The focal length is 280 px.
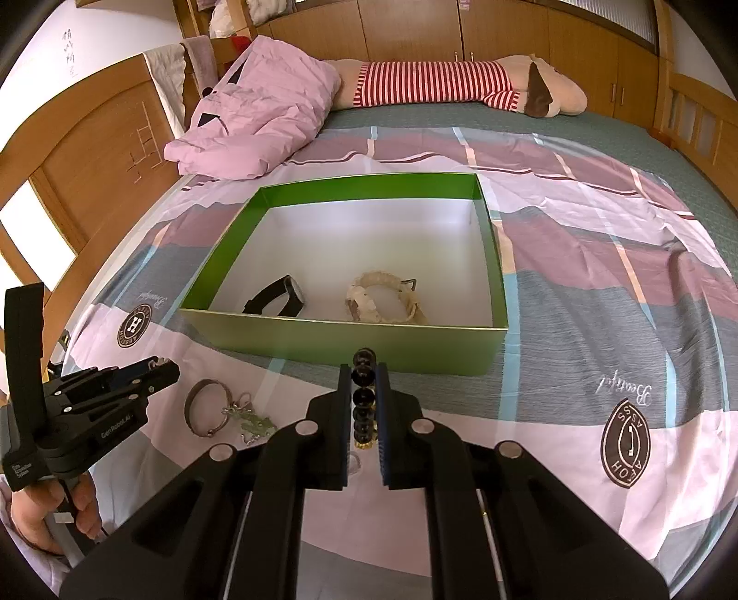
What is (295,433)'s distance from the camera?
0.243 feet

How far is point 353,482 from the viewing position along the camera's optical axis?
0.598ft

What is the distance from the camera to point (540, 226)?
0.986 ft

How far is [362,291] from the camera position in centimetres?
24.0

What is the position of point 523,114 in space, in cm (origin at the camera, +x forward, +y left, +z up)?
(64.5, -49.5, 58.1)

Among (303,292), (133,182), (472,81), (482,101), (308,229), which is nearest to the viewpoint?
(303,292)

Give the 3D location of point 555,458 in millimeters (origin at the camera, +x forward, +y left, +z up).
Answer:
(159, -148, -122)

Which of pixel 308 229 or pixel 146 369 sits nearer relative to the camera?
pixel 146 369

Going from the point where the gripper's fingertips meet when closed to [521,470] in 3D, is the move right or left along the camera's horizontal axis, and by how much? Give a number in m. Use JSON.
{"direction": "right", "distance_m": 0.038}

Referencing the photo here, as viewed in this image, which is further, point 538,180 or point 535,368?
point 538,180

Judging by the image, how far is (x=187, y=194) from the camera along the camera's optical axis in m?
0.604

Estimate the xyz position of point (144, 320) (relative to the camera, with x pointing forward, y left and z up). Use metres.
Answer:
(0.334, 0.333, -0.030)

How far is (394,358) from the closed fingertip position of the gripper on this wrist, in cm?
8.8

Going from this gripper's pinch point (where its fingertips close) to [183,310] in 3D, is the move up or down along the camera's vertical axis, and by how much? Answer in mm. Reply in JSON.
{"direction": "up", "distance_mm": 27}

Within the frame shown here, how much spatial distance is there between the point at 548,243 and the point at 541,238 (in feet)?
0.035

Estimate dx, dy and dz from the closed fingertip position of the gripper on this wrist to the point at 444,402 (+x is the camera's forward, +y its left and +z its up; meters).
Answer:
(0.081, -0.063, -0.045)

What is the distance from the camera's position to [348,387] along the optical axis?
0.104m

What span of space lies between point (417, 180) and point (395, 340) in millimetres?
202

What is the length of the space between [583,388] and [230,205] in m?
0.602

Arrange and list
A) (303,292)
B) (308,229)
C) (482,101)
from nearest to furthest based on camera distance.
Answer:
(303,292) < (308,229) < (482,101)

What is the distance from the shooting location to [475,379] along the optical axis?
21.7 cm

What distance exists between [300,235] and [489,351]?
0.287 metres

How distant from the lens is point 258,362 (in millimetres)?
263

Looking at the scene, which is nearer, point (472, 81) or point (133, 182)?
point (133, 182)

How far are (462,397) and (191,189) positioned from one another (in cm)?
77.9

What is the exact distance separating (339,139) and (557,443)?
0.694m

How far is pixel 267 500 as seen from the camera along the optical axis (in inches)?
1.88
